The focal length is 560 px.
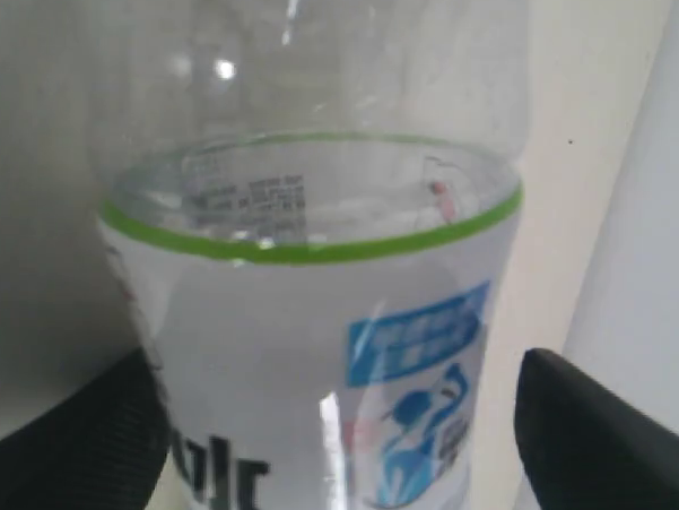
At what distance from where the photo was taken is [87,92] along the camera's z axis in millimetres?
101

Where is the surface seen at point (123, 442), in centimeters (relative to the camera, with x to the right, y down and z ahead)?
(-3.7, 3.2, 9.7)

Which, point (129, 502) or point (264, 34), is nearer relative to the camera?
point (129, 502)

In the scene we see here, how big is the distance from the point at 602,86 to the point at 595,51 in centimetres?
2.0

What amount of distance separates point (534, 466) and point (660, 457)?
37 millimetres

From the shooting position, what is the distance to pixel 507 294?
0.245 m

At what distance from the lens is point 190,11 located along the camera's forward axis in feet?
0.365

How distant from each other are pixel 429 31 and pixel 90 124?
0.106 meters

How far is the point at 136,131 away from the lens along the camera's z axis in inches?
4.37

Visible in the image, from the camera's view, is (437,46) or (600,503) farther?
(437,46)

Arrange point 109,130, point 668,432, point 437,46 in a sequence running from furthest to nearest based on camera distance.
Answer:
point 437,46 → point 109,130 → point 668,432

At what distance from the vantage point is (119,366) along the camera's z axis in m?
0.104

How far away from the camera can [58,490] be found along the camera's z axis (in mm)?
76

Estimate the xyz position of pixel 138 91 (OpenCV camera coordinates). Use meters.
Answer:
(-0.039, -0.032, 0.108)

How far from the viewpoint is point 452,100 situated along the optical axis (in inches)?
7.22

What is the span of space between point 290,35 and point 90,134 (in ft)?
0.176

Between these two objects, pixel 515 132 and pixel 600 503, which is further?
pixel 515 132

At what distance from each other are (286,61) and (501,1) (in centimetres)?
9.4

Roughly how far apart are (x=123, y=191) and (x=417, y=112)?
9.6 centimetres

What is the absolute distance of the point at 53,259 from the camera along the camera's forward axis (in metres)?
0.105

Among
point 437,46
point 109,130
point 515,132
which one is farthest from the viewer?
point 515,132

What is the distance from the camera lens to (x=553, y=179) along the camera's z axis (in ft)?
0.801

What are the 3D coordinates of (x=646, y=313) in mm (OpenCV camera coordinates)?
(161, 31, 294)
